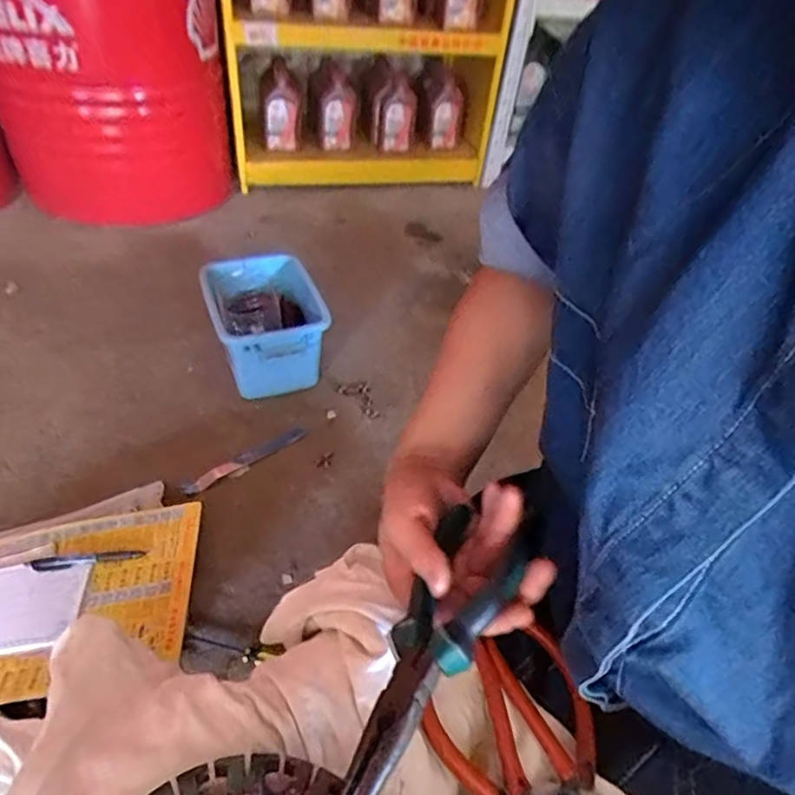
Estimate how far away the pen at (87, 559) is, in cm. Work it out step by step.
Edge pixels: (30, 566), (146, 552)
True size parallel to the image plane ≈ 13.6 cm
Size in the image = sqrt((146 - 30)^2 + (566 - 552)^2) = 117 px
Focal length ≈ 570 px
Distance from the camera = focal length * true size / size in the image = 570 * 13.6 / 117 = 66.3 cm
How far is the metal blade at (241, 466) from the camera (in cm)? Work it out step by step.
Edge pixels: (183, 493), (305, 431)
True size parallel to the image plane ≈ 22.9 cm
Size in the image = sqrt((305 - 183)^2 + (493 - 431)^2) = 137 px
Distance from the camera = focal length * true size / size in the image = 570 * 22.9 / 137 = 95.3 cm
